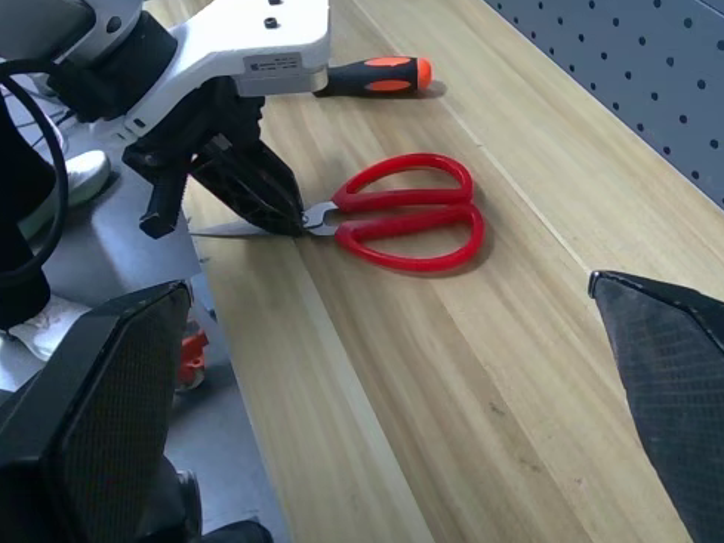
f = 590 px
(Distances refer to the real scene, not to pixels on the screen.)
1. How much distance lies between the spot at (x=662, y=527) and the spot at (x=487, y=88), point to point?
296 mm.
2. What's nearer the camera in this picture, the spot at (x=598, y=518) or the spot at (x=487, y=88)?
The spot at (x=598, y=518).
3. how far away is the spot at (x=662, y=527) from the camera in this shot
242 mm.
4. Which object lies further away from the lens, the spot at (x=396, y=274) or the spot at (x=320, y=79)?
The spot at (x=396, y=274).
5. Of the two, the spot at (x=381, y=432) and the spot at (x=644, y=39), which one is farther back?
The spot at (x=644, y=39).
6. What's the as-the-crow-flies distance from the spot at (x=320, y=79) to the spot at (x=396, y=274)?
118 mm.
